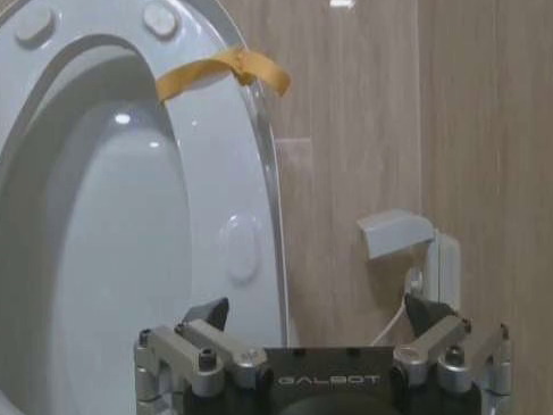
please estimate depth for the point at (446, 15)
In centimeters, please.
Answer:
61.4 cm
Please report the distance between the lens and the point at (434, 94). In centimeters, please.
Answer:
65.6 cm
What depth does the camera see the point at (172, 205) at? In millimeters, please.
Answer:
418 mm
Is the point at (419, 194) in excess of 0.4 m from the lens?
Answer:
yes
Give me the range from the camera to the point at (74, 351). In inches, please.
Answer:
15.8 in
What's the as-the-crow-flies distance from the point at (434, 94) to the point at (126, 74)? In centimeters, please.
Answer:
51.9 cm
